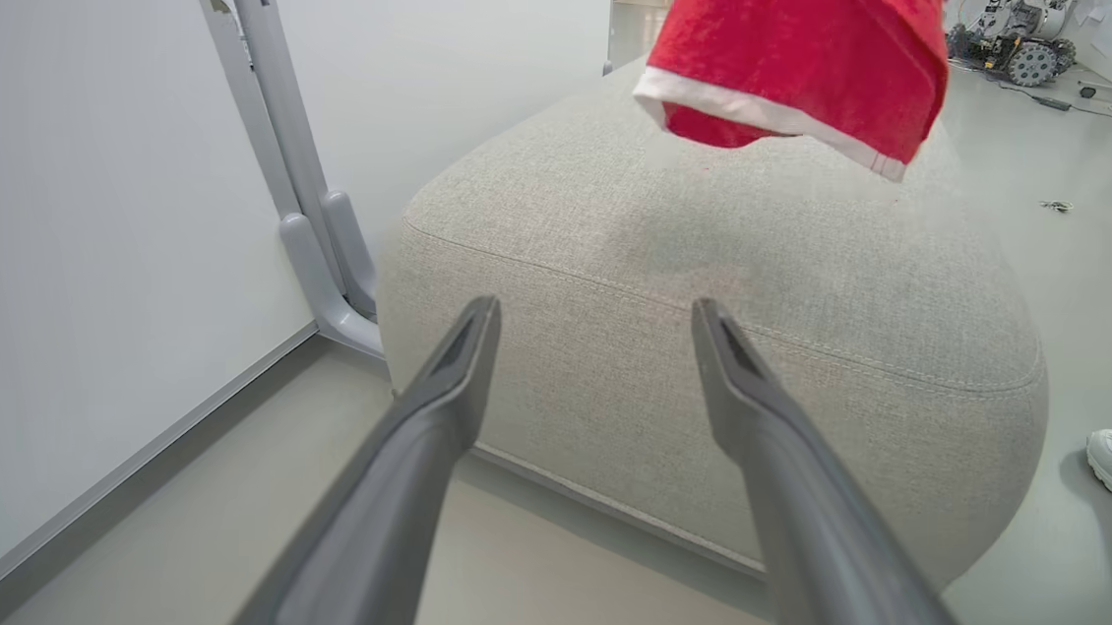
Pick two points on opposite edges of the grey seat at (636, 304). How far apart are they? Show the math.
Real span ~ 50.1 cm
Endpoints: (389, 254), (1045, 387)
Apparent span = sqrt((1045 - 389)**2 + (387 - 254)**2) = 669 px
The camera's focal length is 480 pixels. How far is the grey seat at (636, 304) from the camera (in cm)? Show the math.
Depth = focal length * real span / apparent span = 480 * 50.1 / 669 = 35.9 cm
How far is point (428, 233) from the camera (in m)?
0.41
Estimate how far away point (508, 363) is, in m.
0.39
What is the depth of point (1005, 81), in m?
2.60
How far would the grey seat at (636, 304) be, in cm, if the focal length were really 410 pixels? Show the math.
Depth = focal length * real span / apparent span = 410 * 50.1 / 669 = 30.7 cm
